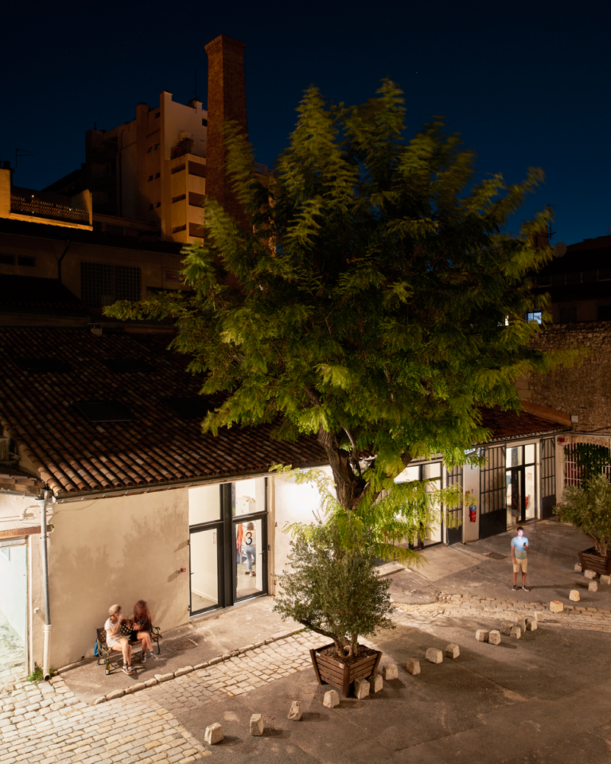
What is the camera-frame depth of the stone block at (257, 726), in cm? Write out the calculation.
Edge pixels: (256, 713), (256, 736)
Real span across the line of sight ≈ 31.7 cm
Span in the image = 736 − 713 = 23 px
Focal length ≈ 580 px
Depth = focal length × real span ÷ span in the image = 580 × 31.7 ÷ 23 = 799.4 cm
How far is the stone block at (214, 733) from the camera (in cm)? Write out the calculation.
Edge pixels: (214, 722), (214, 744)
Real span across the line of sight ≈ 30.6 cm
Span in the image = 744 − 722 = 22 px
Depth = focal length × real span ÷ span in the image = 580 × 30.6 ÷ 22 = 806.7 cm
